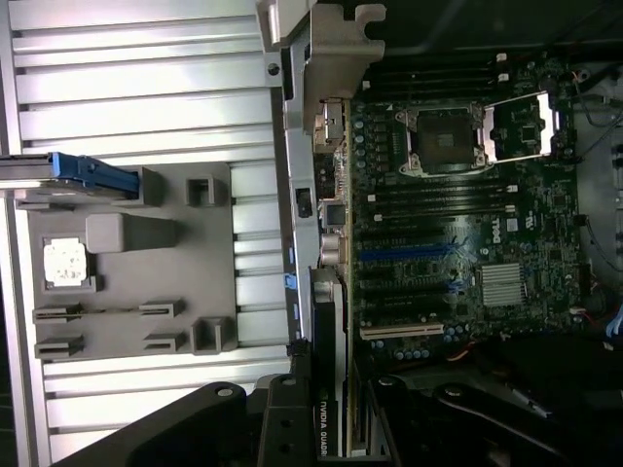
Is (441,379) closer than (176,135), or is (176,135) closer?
(441,379)

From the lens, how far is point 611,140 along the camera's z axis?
42.2 cm

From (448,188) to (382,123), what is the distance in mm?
98

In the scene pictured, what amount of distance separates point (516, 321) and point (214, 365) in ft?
1.09

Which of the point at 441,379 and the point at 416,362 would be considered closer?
the point at 441,379

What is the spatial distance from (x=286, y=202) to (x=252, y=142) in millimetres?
80

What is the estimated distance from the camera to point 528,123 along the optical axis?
16.06 inches

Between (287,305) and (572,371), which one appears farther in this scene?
(287,305)

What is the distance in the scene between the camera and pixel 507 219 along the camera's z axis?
41.0 cm

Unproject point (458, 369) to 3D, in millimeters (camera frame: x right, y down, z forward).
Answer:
(149, 131, 382)

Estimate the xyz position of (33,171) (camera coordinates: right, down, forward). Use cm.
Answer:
(-19.4, -4.7, 26.6)

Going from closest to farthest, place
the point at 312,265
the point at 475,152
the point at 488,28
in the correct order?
the point at 312,265, the point at 488,28, the point at 475,152

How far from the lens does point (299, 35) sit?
10.51 inches

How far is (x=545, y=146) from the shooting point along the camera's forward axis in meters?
0.36

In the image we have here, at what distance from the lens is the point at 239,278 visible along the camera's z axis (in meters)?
0.42

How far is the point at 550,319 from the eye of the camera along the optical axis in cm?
41.3

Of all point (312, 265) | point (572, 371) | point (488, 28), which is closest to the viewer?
point (312, 265)

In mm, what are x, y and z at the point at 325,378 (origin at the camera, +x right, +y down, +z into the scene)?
(6, 51, 139)

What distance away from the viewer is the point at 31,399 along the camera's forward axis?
42.3 centimetres

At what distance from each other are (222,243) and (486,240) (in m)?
0.28

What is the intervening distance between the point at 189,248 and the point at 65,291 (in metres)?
0.14

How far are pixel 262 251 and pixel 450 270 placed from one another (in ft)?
0.67

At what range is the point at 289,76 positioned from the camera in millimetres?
269
